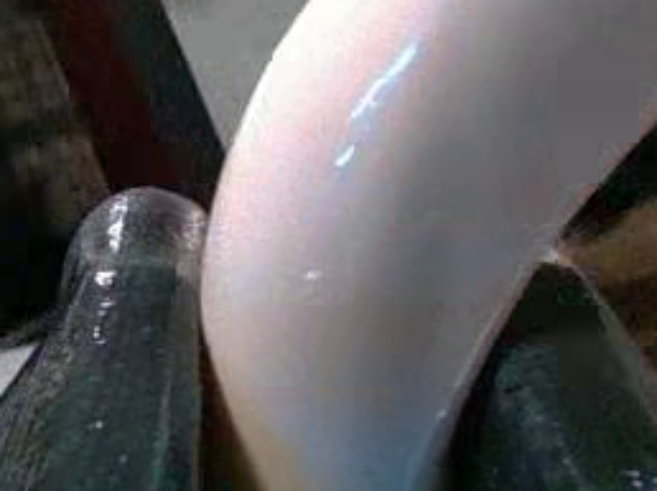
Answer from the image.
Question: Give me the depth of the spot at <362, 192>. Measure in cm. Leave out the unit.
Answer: 6.5

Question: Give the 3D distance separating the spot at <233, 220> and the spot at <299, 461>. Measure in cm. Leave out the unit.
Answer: 1.7

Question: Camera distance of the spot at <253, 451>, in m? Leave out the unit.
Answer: 0.070

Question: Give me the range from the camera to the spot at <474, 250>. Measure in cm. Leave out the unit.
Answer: 6.4

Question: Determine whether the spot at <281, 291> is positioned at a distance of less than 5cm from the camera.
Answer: No.

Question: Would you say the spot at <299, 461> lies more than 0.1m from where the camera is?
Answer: No.

